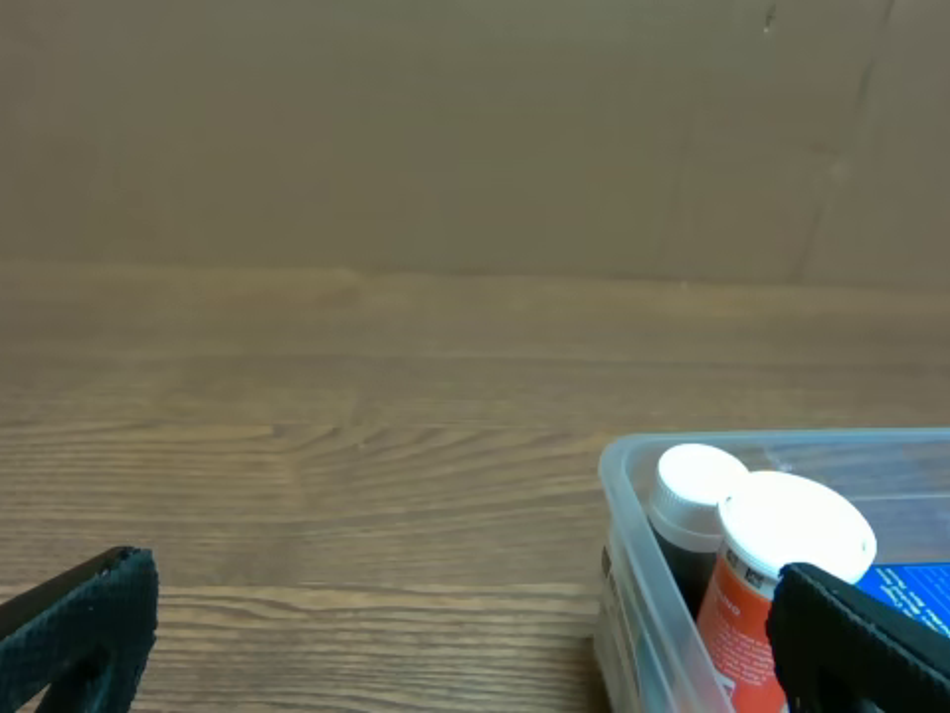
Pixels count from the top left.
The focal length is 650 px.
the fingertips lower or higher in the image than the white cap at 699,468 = Lower.
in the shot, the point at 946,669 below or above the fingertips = Below.
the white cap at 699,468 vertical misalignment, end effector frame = Down by 49 millimetres.
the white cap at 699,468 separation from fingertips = 133 millimetres.
